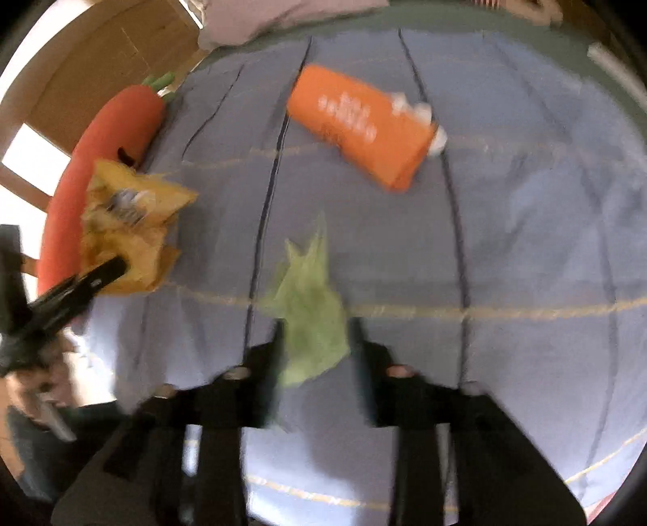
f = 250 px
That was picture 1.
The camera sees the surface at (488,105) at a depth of 0.18 metres.
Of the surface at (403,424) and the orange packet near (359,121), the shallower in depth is the surface at (403,424).
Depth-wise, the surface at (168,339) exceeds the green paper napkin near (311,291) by 0.03 metres.
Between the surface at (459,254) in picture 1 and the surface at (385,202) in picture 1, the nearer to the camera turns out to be the surface at (459,254) in picture 1.
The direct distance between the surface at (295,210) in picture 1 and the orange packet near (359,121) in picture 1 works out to 0.09 metres.
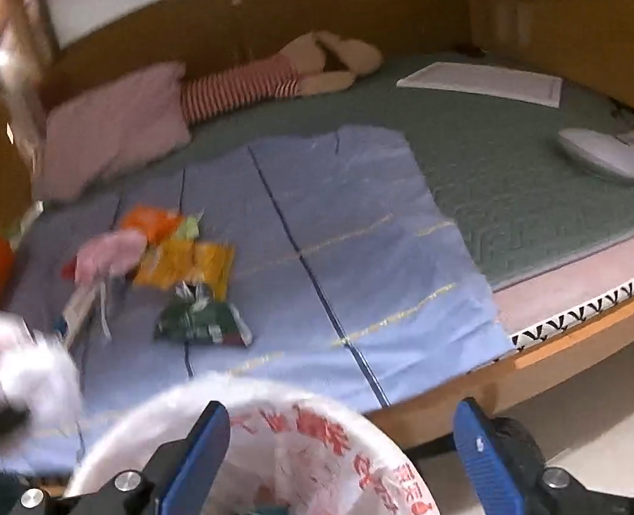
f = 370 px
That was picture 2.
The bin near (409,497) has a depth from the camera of 0.18 metres.
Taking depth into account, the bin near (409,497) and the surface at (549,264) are 0.34 metres apart.
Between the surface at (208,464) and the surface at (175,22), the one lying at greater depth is the surface at (175,22).
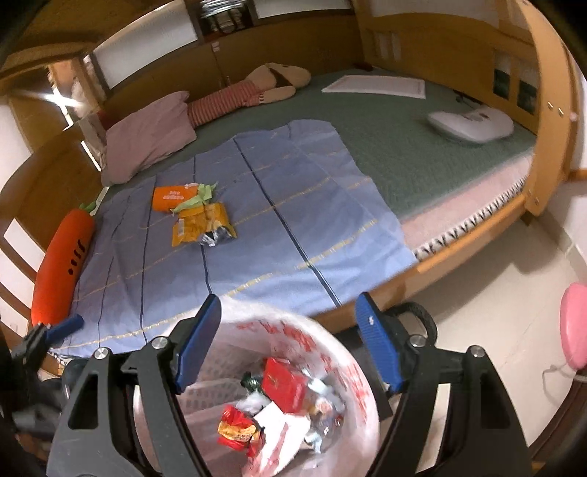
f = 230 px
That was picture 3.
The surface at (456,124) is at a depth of 0.43 metres.
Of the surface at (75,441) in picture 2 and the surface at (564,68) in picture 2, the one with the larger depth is the surface at (564,68) in picture 2.
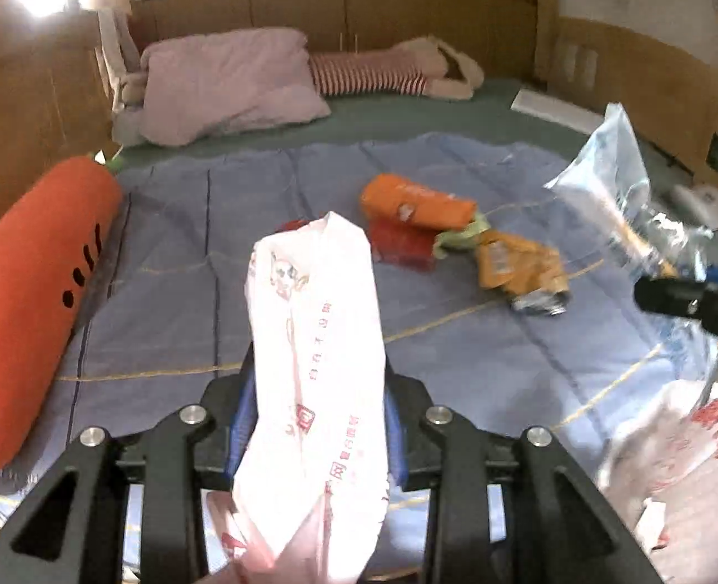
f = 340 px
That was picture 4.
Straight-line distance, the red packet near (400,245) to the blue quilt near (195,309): 0.25 metres.
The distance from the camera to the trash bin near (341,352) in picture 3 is 0.19 metres.
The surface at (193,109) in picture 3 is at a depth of 0.97 metres.
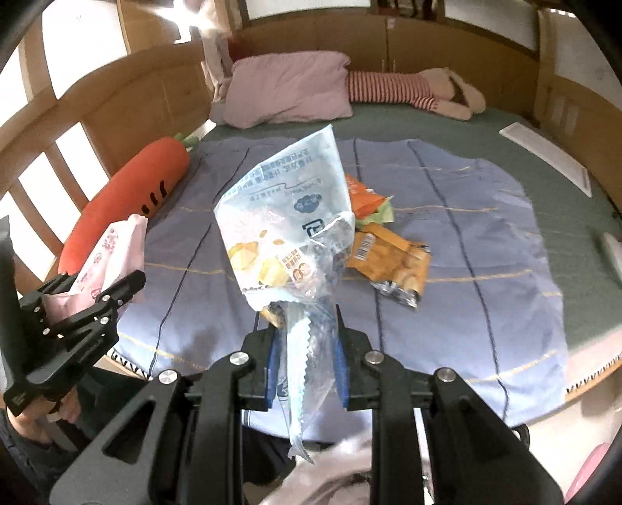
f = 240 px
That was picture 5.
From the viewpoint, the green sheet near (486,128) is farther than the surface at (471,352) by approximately 0.44 metres.
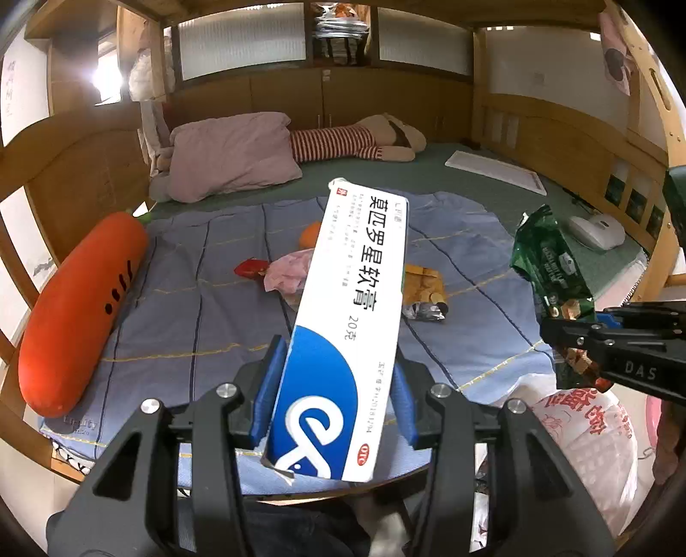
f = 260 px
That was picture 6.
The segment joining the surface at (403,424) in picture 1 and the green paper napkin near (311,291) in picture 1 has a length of 0.13 metres.
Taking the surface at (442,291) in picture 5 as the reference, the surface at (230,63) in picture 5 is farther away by 0.58 metres.
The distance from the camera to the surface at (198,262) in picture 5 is 0.40 metres.
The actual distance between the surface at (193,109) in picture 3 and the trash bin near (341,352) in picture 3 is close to 1.24 metres.
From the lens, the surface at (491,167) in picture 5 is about 0.47 metres away.
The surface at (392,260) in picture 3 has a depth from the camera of 0.31 metres.
